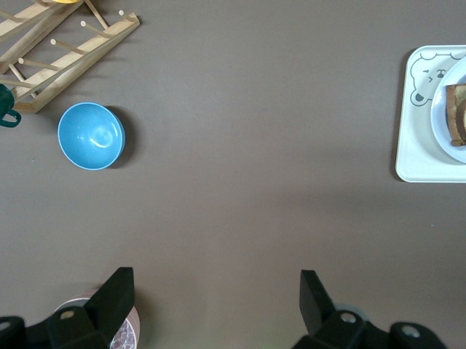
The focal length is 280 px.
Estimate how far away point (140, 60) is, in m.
0.57
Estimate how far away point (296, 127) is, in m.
0.58
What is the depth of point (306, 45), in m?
0.55
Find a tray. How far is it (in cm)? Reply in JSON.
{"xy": [419, 155], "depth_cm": 57.8}
